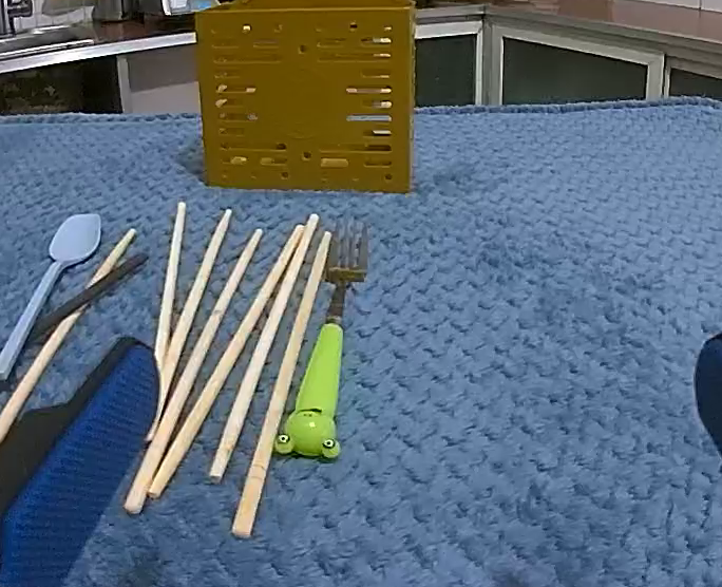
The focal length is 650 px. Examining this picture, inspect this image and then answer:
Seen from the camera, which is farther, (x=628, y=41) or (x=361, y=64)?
(x=628, y=41)

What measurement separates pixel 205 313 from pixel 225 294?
0.048 feet

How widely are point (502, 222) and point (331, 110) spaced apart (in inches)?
5.46

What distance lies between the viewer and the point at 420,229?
1.320ft

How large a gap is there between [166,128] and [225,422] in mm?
427

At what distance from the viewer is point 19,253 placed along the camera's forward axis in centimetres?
37.7

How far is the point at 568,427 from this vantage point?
24.4 cm

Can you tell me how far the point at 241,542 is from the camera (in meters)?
0.201

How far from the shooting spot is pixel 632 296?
1.053ft

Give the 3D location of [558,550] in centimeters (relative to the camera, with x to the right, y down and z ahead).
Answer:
(6.1, 8.6, 19.3)

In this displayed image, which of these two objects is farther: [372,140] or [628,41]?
[628,41]

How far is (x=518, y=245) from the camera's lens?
0.378 meters

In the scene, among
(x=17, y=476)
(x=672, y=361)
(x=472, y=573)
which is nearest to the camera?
(x=17, y=476)

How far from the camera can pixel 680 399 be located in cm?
24.9

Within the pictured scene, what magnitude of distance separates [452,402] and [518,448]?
3.6 cm

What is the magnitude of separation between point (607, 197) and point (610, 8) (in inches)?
50.59

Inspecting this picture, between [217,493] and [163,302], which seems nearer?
[217,493]

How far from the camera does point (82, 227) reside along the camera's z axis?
0.391 metres

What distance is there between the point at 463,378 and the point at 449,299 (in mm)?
64

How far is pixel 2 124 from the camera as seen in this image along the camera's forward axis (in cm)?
63.9

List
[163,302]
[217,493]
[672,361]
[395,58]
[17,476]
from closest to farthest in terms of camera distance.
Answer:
[17,476] < [217,493] < [672,361] < [163,302] < [395,58]

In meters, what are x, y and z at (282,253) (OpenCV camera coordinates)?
(-0.044, -0.022, 0.366)

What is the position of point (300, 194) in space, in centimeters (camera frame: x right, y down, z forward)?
(-4.3, -6.8, 45.0)
